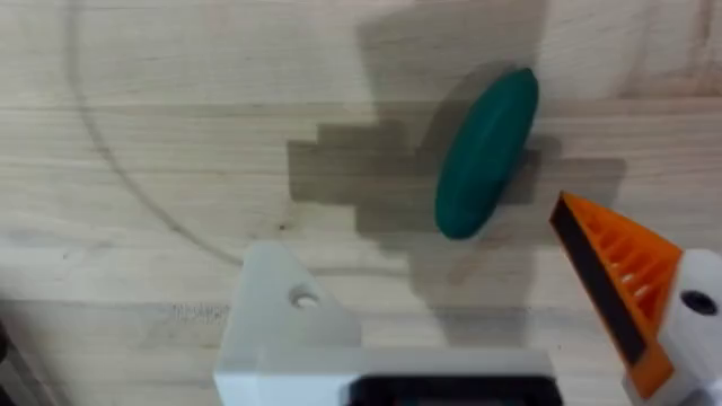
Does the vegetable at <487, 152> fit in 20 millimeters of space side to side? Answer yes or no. No.
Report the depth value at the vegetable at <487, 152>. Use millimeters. 187 millimeters.
